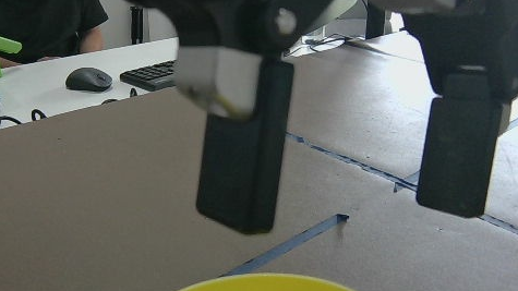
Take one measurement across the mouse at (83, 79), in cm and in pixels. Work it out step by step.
Physical span ~ 9.6 cm
Endpoints: (67, 79), (111, 79)
Span in pixels = 111 - 67 = 44 px
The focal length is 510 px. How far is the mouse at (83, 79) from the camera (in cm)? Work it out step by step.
Depth = focal length * physical span / span in pixels = 510 * 9.6 / 44 = 111.3 cm
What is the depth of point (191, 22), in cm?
12.0
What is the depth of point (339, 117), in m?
0.65
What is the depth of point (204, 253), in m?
0.39
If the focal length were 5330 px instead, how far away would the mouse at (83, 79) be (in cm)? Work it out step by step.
Depth = focal length * physical span / span in pixels = 5330 * 9.6 / 44 = 1162.9 cm
